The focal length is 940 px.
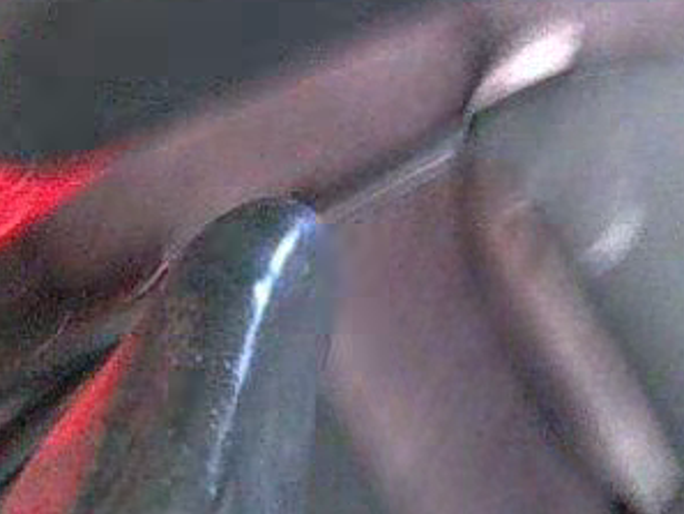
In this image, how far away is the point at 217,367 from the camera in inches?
2.65

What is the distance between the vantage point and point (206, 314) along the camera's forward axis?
0.07 metres

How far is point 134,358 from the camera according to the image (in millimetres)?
70

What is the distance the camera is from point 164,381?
0.218 ft

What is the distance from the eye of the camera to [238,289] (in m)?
0.07

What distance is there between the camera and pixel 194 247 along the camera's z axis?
8.2 cm

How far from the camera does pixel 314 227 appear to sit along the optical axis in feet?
0.29
